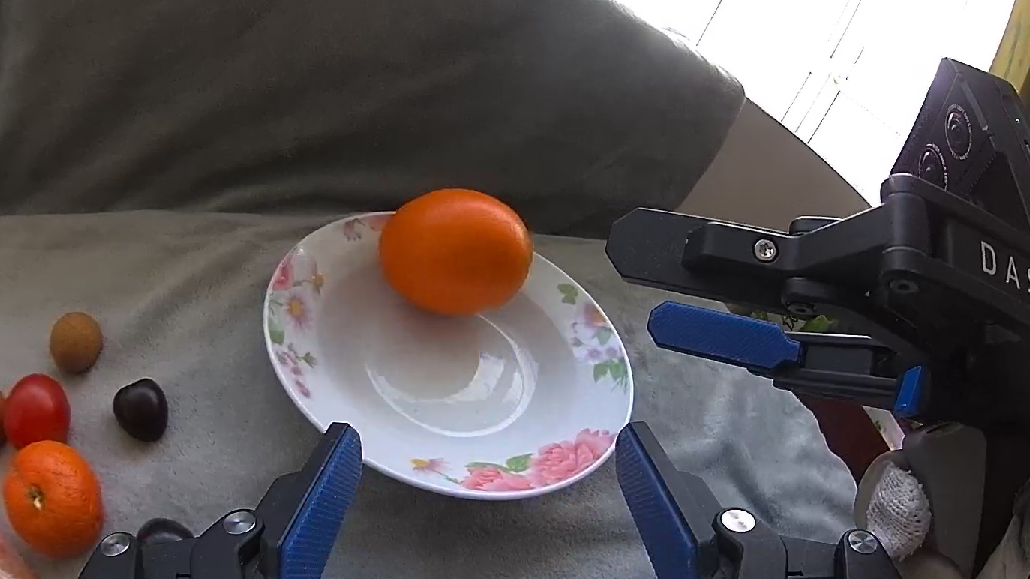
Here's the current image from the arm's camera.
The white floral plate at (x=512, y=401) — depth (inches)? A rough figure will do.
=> 9 inches
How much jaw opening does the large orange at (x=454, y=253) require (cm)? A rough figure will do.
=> 7 centimeters
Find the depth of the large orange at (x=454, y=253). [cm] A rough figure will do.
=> 21 centimeters
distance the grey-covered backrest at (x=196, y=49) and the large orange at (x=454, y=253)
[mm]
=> 198 millimeters
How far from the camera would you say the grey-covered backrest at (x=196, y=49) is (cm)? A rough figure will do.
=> 20 centimeters
